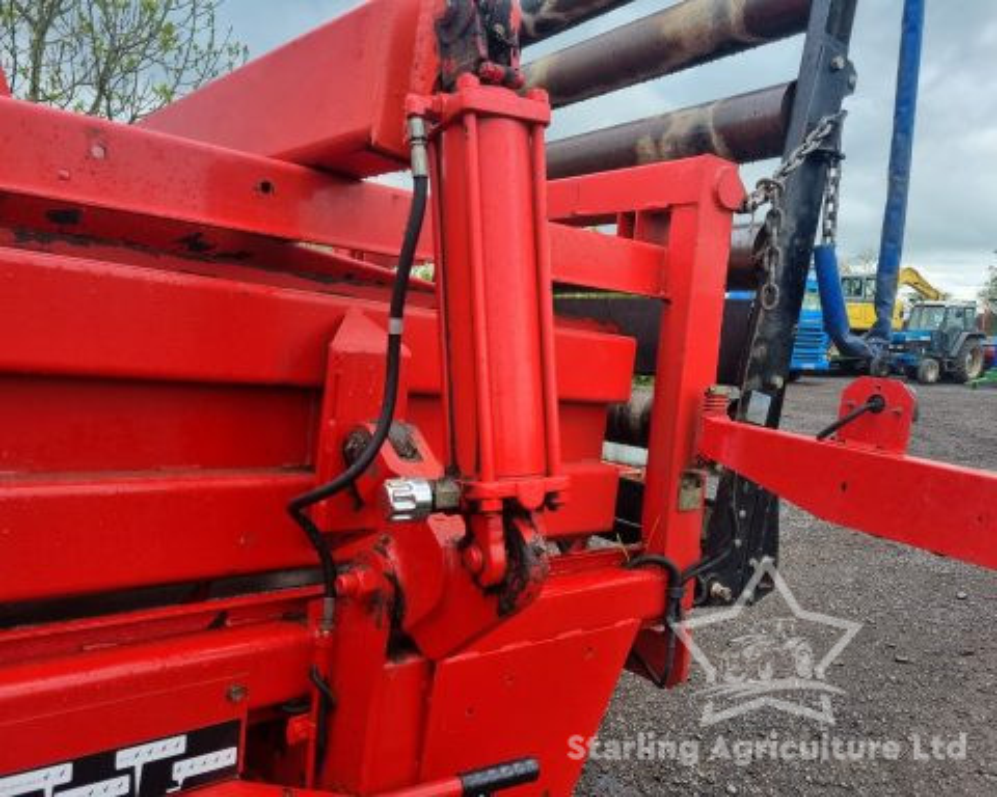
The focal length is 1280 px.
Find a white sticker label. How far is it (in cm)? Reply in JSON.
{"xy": [148, 756], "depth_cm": 148.1}
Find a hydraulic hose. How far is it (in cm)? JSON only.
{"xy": [391, 362], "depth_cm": 146.7}
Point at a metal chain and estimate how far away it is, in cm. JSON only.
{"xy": [775, 202], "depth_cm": 194.8}
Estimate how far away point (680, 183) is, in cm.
194.5
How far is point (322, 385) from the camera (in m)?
1.594
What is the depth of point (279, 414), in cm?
159.7
